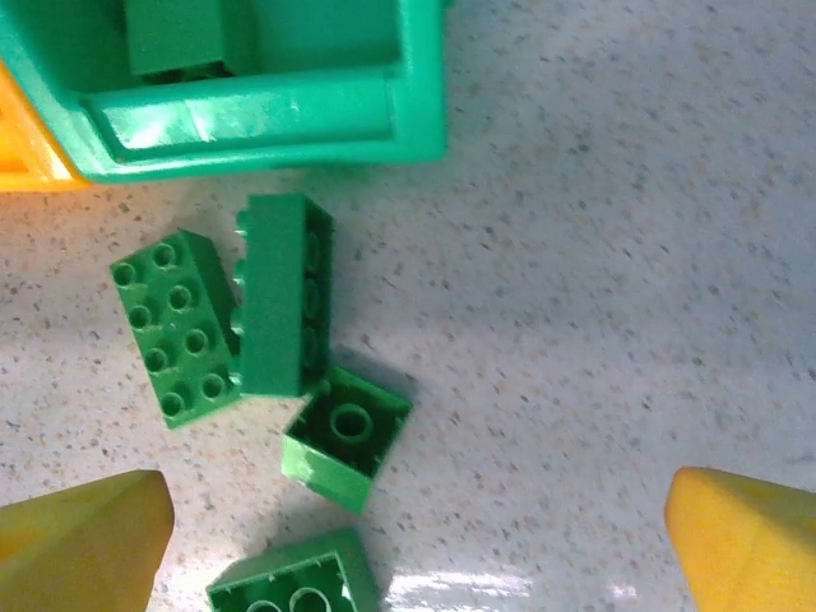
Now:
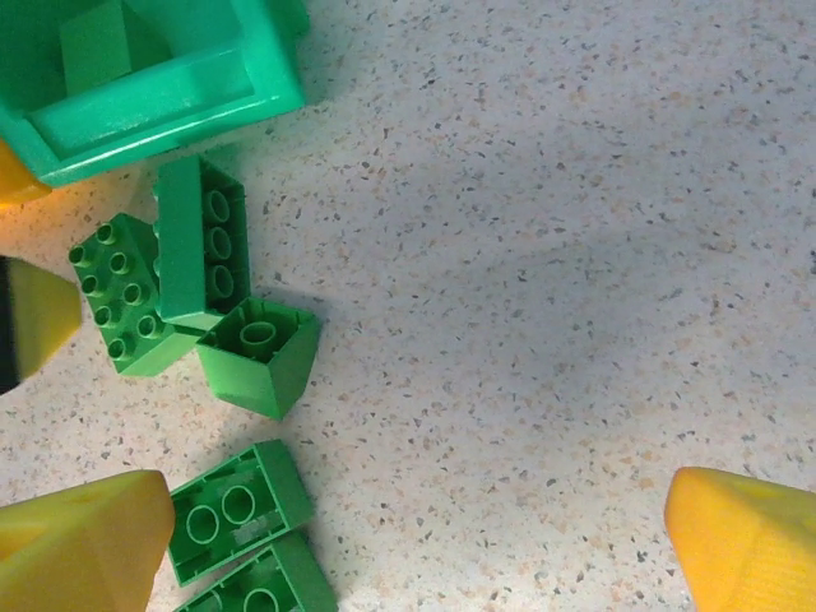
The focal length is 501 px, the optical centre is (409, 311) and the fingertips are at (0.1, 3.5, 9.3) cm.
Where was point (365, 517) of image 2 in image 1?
out of view
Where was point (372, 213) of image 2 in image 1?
[490, 291]
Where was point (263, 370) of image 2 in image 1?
[363, 480]
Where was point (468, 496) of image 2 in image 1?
out of view
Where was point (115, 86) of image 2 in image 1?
[209, 88]
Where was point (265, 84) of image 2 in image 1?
[411, 132]
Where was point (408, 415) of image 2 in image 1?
[496, 524]
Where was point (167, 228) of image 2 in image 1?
[257, 280]
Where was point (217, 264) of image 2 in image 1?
[306, 326]
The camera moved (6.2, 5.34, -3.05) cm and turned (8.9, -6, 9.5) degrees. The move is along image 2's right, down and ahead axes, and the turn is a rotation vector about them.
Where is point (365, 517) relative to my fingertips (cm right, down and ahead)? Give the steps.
Match in image 1: out of view, so can't triangulate
Depth ≈ 18.3 cm
Right of the camera = (x - centre x) * depth / focal length = (365 - 409) * 18.3 / 501 = -1.6 cm
Down from the camera = (y - centre y) * depth / focal length = (517 - 311) * 18.3 / 501 = 7.5 cm
From the fingertips = (right, down, depth) - fingertips = (-1.6, 7.5, 18.3) - (0.1, 3.5, 9.3) = (-1.7, 4.0, 9.0) cm
Between the fingers? no
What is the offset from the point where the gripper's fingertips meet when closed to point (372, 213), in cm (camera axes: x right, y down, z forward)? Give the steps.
Match in image 1: (490, 291)
Lens distortion: small
Without the rotation = (490, 291) rotated by (-8.9, 6, -9.5) degrees = (547, 351)
Parallax in x = 547 - 372 = 175 px
Pixels from centre = 547 - 409 = 138 px
Depth = (focal length * move right - pixels from centre * move ahead) / parallax = (501 * 6.2 - 138 * (-3.05)) / 175 = (3106.2 - (-420.9)) / 175 = 3527.1 / 175 = 20.2 cm
Right of the camera = (x - centre x) * depth / focal length = (372 - 409) * 20.2 / 501 = -1.5 cm
Down from the camera = (y - centre y) * depth / focal length = (213 - 311) * 20.2 / 501 = -4.0 cm
From the fingertips = (right, down, depth) - fingertips = (-1.5, -4.0, 20.2) - (0.1, 3.5, 9.3) = (-1.6, -7.5, 10.9) cm
Between the fingers? no
